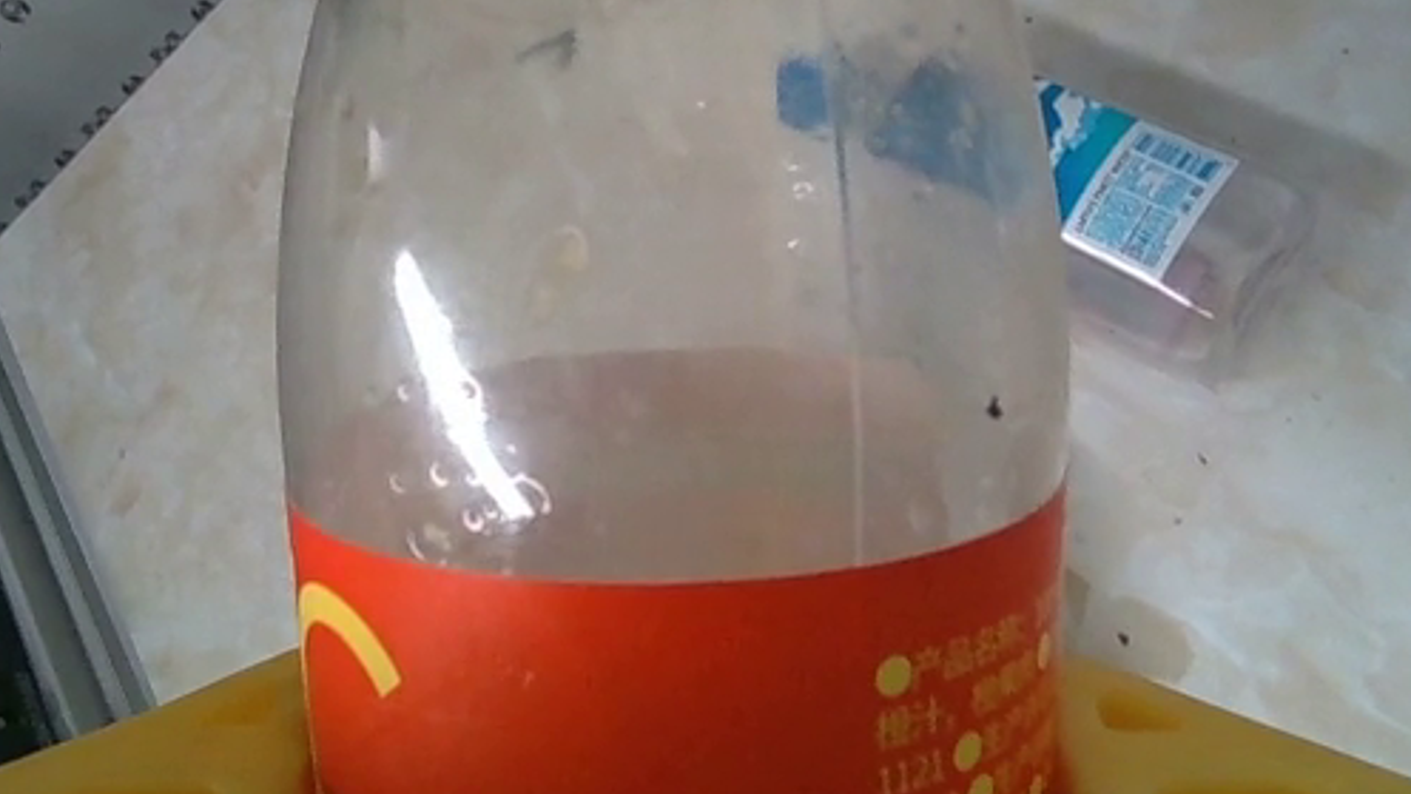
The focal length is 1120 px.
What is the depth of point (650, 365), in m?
0.060
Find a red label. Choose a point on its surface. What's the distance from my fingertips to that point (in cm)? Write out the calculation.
Where the fingertips would meet: at (693, 719), depth ≈ 9.3 cm
Red label: at (772, 769), depth ≈ 5.8 cm
Ahead = object depth − fingertip depth = 5.8 − 9.3 = -3.5 cm
Right of the fingertips ≈ 0.4 cm
Down from the fingertips ≈ -1.1 cm
Straight-line distance = √(ahead² + right² + down²) = √((-3.5)² + 0.4² + (-1.1)²) = 3.7 cm
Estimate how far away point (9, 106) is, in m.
0.620
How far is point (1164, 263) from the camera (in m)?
0.279
